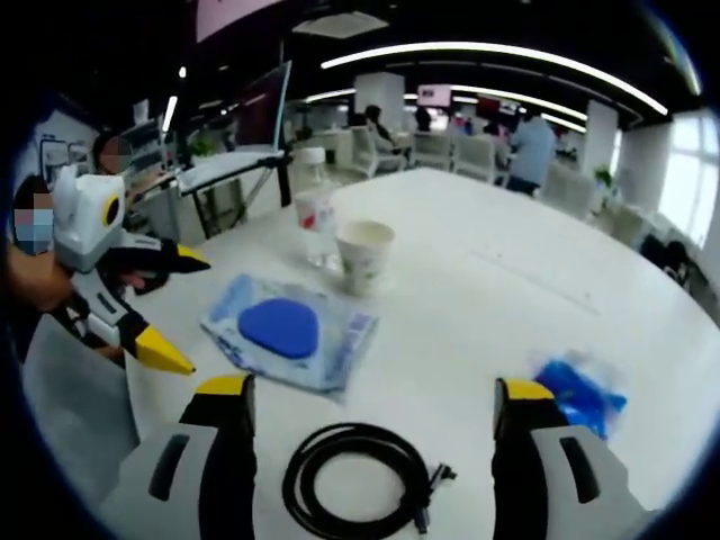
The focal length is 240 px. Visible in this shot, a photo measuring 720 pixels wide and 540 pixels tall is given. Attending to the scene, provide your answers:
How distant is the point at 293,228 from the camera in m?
0.483

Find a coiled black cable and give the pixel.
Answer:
(362, 497)

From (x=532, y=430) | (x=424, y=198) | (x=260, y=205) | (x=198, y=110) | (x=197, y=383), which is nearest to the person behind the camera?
(x=532, y=430)

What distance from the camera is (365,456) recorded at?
155mm

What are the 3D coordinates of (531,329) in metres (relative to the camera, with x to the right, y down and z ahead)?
(0.216, 0.074, 0.260)

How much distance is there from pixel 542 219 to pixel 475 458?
703 millimetres

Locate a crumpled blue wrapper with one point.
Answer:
(578, 390)

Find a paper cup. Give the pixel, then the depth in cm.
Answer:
(366,255), 27.2 cm

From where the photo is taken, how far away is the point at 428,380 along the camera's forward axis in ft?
0.707

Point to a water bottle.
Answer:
(313, 222)

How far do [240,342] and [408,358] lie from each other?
7.54 inches

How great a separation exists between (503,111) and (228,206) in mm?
3305

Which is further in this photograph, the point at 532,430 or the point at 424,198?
the point at 424,198

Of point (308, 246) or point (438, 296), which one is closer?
point (438, 296)

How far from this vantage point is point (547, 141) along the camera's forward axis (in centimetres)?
158.9

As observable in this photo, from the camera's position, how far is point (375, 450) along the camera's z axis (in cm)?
15.3

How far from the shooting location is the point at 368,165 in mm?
2312

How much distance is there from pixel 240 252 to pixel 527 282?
1.709ft

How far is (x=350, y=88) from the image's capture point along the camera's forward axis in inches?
162.47

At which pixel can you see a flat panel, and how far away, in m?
[267,110], 0.463 m

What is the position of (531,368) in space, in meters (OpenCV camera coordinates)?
(0.185, 0.109, 0.212)

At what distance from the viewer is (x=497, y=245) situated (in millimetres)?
433
